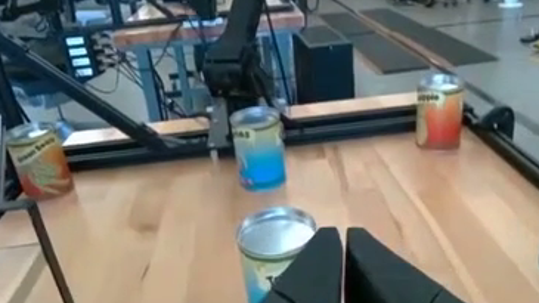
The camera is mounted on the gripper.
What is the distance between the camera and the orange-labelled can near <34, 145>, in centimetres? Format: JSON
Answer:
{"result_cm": 65.6}
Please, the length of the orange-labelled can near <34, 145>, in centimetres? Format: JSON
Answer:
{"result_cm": 10.7}
